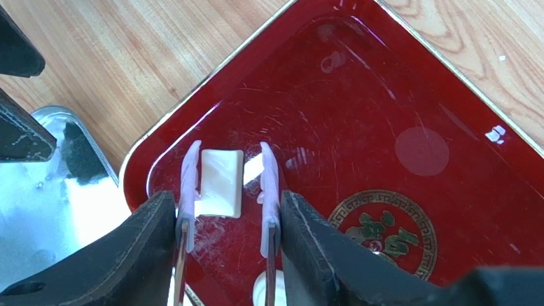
Query: Would you agree or disagree with calling it a mistake to say the round gold emblem located at 383,230 is right of the gripper from the camera's view?
Result: Disagree
Query: After a horizontal flip of this photo, the round gold emblem located at 383,230 would be on which side of the gripper: right or left?
Result: Left
